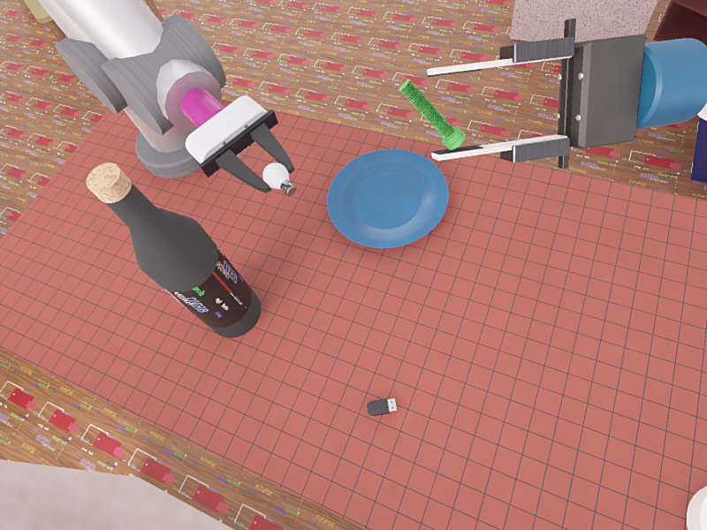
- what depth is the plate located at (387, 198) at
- Somewhere near 0.703 m.
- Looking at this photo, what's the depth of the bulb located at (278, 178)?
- Depth: 0.532 m.
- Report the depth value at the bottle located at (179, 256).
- 0.467 m from the camera.
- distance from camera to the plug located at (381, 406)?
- Depth: 0.556 m.
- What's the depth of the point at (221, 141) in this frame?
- 0.554 m from the camera.
